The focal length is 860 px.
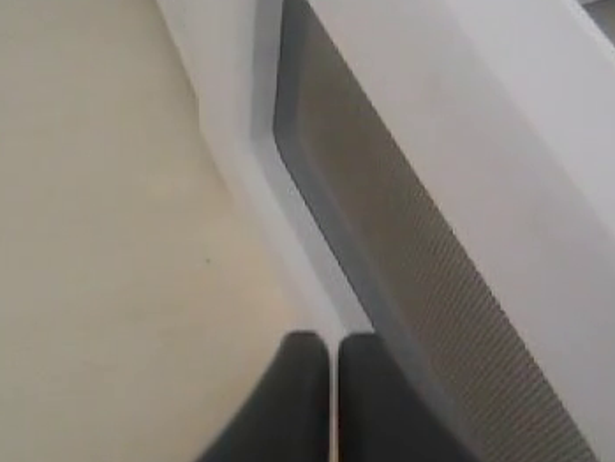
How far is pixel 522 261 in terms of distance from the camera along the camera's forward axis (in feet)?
0.597

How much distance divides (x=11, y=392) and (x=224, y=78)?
0.166 meters

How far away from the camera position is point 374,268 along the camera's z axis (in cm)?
31.2

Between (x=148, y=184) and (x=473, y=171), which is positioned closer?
(x=473, y=171)

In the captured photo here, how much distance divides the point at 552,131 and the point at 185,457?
0.871 feet

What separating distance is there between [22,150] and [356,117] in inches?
9.34

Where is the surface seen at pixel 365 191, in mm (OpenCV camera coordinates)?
(20, -14, 295)

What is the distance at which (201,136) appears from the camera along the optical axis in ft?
1.513

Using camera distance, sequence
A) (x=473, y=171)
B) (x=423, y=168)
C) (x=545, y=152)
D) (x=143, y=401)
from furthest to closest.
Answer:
(x=143, y=401), (x=423, y=168), (x=473, y=171), (x=545, y=152)

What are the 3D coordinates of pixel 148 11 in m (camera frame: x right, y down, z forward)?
(-0.091, -0.126, 0.500)

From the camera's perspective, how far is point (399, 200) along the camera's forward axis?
10.51 inches

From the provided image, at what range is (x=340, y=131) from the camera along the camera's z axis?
0.966 ft

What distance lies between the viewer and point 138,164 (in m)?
0.450

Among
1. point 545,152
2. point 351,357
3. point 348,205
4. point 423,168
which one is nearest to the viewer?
point 351,357

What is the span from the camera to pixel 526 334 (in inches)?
7.59

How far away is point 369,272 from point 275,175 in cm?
7.4

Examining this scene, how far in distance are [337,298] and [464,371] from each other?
0.300 feet

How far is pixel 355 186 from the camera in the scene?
0.995 feet

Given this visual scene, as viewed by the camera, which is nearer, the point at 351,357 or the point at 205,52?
the point at 351,357

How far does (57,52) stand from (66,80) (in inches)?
0.80

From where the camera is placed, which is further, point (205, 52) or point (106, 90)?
point (106, 90)

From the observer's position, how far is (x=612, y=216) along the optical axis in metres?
0.156

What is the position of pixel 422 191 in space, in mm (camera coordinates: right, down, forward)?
(33, -11, 249)
